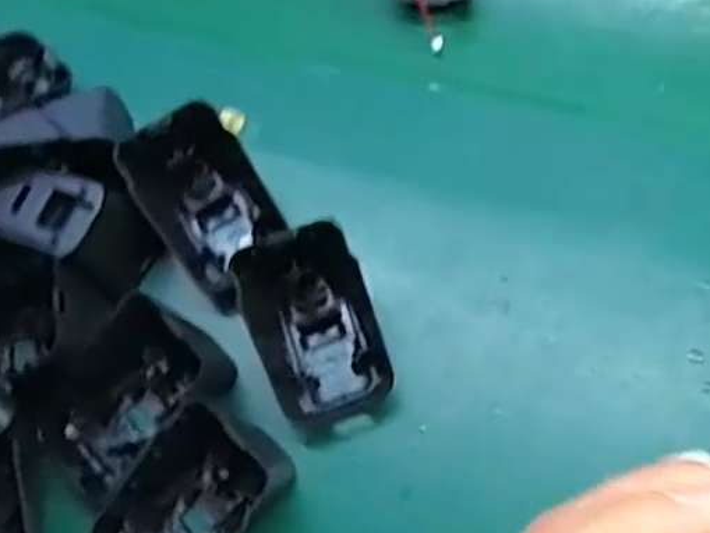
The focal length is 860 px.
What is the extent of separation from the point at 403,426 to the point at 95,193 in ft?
0.479

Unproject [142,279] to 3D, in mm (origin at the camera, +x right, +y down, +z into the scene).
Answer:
(-85, 5, 362)

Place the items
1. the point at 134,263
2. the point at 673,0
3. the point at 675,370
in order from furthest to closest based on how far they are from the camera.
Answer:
1. the point at 673,0
2. the point at 134,263
3. the point at 675,370

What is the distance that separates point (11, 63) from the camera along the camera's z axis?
1.324 feet

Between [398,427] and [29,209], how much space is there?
164 millimetres

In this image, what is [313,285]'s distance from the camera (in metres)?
0.341

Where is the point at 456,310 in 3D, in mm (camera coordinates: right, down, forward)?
(41, 17, 341)

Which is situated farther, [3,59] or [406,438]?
[3,59]

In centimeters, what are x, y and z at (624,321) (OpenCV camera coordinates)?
(10.4, 2.1, 32.4)

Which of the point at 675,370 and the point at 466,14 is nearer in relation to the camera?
the point at 675,370

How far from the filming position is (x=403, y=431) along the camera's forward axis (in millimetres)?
328

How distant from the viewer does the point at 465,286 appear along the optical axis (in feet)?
1.130

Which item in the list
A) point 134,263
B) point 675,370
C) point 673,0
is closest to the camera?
point 675,370

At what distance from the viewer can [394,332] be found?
0.342 metres

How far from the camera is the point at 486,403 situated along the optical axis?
12.79 inches

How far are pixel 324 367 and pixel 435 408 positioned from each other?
0.152 feet

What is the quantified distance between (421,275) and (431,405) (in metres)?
0.054

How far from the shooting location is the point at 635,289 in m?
0.329

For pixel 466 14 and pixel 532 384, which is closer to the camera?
pixel 532 384

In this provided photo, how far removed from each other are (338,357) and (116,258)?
96 millimetres

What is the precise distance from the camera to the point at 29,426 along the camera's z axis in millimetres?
325

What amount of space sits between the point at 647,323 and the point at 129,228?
0.207 meters

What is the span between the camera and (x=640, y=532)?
0.165m
